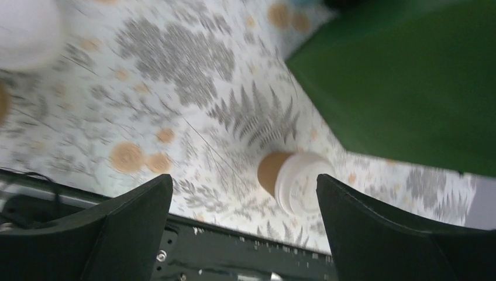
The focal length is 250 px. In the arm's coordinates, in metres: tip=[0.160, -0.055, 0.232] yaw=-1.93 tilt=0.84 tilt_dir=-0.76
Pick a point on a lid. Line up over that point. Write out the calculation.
Lid: at (305, 165)
Where the gripper would land: (184, 139)
Offset right in the image: about 0.131 m
Offset up in the image: about -0.028 m
Image right, in the arm's axes = (cos(yaw), sin(yaw)) = (cos(-1.93), sin(-1.93)) = (-0.352, -0.936)
Image up, in the arm's axes = (-sin(yaw), cos(yaw)) = (0.936, -0.352)
Move = offset right * image right + offset up * image up = 0.131 * (-0.352, -0.936) + (-0.028) * (0.936, -0.352) = (-0.072, -0.113) m
New position = tip + move = (0.160, -0.055) + (-0.072, -0.113) = (0.088, -0.168) m
Distance to move = sqrt((-0.072)^2 + (-0.113)^2) = 0.134 m
Lined up to begin with (within 0.02 m)? 0.134 >= 0.02, so no
